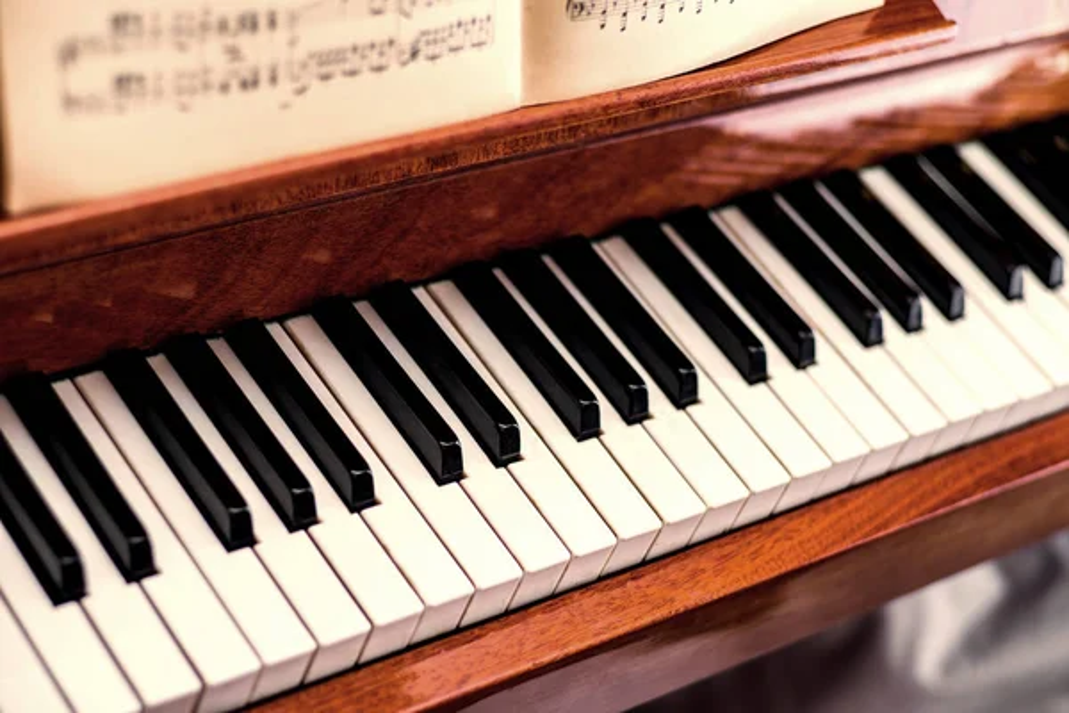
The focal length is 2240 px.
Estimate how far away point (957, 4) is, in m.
0.96
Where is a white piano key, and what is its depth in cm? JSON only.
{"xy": [211, 555], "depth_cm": 78.2}
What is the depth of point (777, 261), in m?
0.97
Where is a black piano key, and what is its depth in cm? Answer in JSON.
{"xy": [182, 448], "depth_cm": 80.3}
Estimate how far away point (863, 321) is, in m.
0.94
